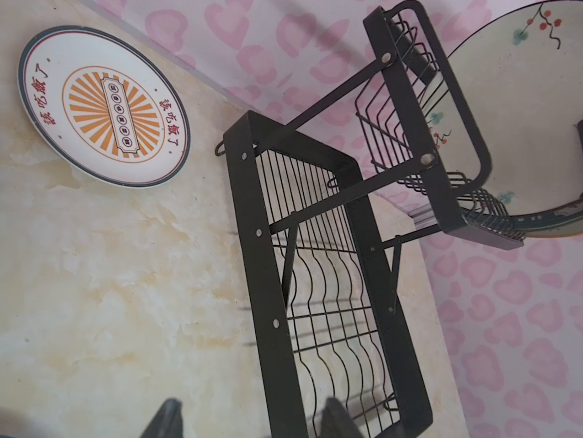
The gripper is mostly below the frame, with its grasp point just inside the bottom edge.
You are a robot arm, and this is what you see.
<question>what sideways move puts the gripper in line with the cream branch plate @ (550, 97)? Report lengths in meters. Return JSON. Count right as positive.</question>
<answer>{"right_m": 0.314}</answer>
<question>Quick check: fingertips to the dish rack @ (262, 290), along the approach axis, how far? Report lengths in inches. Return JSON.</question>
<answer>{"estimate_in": 9.3}</answer>
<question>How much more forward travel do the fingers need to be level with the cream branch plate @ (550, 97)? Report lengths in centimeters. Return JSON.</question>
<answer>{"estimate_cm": 29.6}</answer>
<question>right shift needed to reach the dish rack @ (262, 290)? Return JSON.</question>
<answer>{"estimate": true}</answer>
